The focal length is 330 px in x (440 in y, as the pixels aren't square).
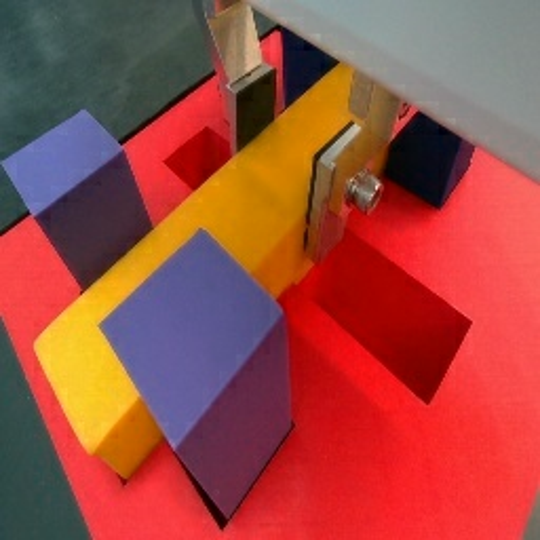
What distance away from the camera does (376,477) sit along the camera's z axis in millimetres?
103

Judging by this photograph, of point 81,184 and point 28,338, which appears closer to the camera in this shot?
point 81,184

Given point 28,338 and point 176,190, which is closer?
point 28,338

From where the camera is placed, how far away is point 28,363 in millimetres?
135

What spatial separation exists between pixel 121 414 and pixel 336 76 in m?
0.14

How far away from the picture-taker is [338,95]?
153 millimetres

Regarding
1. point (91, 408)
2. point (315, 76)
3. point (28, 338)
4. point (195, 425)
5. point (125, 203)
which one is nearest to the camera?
point (195, 425)

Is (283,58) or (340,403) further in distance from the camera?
(283,58)

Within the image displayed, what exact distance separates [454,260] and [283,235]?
0.255 feet

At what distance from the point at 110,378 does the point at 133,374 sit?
0.110 ft

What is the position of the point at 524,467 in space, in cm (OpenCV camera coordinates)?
(8.0, 4.5, 10.0)

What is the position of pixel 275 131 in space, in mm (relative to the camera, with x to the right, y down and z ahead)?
(5, -46, 143)

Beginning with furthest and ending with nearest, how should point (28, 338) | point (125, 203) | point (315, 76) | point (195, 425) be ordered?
point (315, 76) → point (28, 338) → point (125, 203) → point (195, 425)

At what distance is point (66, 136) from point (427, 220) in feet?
0.49

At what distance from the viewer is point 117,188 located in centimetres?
11.0

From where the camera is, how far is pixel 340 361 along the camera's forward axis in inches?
4.85

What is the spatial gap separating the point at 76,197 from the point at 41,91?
0.23 metres

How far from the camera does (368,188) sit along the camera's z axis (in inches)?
4.17

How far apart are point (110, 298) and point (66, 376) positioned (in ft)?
0.07

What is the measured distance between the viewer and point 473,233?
14.5cm

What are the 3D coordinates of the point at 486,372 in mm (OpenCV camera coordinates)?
(79, 26, 115)

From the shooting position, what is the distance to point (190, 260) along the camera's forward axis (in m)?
0.08

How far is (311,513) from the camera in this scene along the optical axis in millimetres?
100
